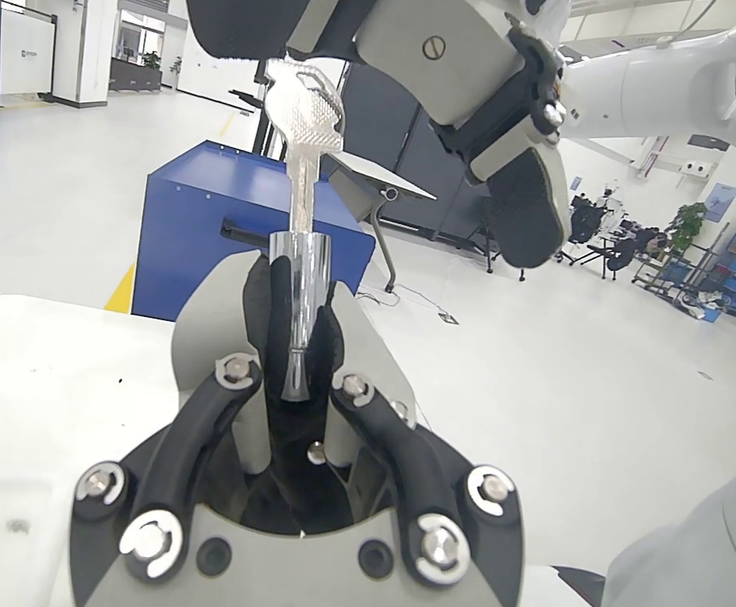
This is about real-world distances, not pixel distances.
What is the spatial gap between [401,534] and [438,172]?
4818 millimetres

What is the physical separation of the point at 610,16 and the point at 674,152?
89.82 inches

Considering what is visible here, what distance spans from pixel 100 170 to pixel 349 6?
11.966ft

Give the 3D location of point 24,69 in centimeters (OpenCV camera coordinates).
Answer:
(-417.6, -290.1, 373.4)

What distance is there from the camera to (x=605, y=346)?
3.569m

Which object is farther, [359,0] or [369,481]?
[359,0]

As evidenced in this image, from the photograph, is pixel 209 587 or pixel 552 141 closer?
pixel 209 587

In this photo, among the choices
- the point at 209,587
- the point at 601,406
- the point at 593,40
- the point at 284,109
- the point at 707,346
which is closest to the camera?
the point at 209,587

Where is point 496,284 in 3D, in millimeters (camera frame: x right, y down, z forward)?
(1284, -192, 4119)

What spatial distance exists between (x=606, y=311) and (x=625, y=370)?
1.631 meters

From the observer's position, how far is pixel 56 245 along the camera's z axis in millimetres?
1668

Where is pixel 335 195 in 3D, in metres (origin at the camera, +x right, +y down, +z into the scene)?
(-0.086, -0.293, 1.021)

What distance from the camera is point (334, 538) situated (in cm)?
6.3

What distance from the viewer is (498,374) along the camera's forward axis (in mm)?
2389

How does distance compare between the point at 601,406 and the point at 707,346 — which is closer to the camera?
the point at 601,406

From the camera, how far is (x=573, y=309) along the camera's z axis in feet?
13.848

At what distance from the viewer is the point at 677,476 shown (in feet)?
7.076

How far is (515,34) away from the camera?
0.454 ft

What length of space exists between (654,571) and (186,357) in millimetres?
441

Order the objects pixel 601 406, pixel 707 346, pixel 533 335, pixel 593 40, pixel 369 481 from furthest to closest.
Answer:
pixel 593 40, pixel 707 346, pixel 533 335, pixel 601 406, pixel 369 481

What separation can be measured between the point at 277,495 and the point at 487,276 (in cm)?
437.8

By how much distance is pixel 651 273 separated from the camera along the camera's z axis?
6251 mm

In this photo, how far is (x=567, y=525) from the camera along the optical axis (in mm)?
1528
